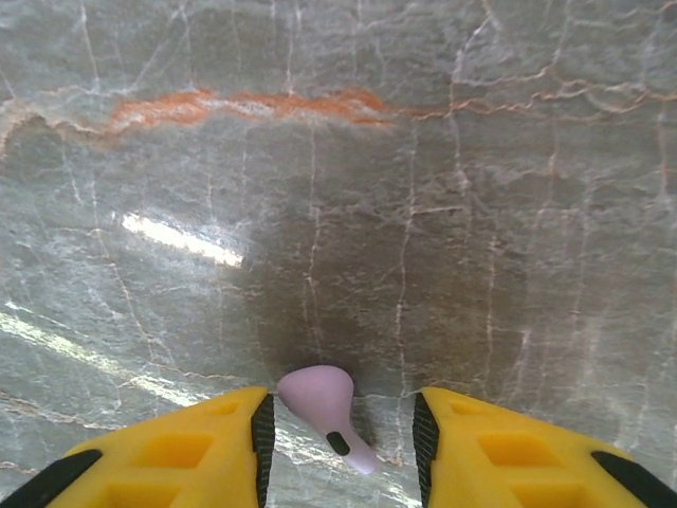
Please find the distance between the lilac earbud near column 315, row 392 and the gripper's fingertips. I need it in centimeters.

Approximately 1.1 cm.

